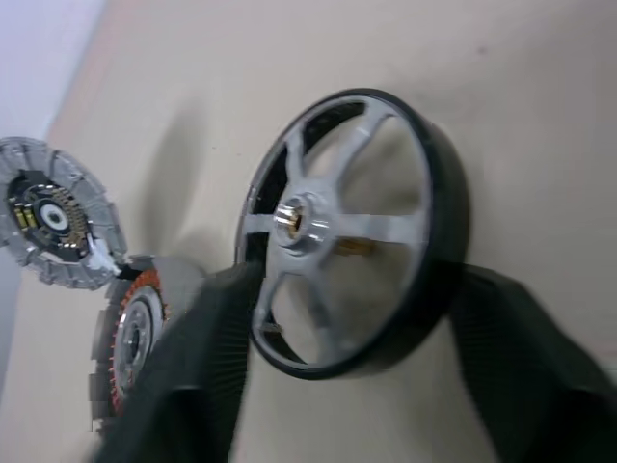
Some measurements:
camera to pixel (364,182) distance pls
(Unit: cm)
Somewhere near 12.7 centimetres.
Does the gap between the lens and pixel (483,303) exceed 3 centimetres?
yes
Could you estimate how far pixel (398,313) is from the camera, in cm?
8.4 centimetres from the camera.
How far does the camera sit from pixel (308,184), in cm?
I'd say 11.1 centimetres.
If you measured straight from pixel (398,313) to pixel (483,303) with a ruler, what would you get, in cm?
Roughly 1.7 centimetres in a straight line.
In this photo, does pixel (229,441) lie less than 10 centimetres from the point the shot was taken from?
yes
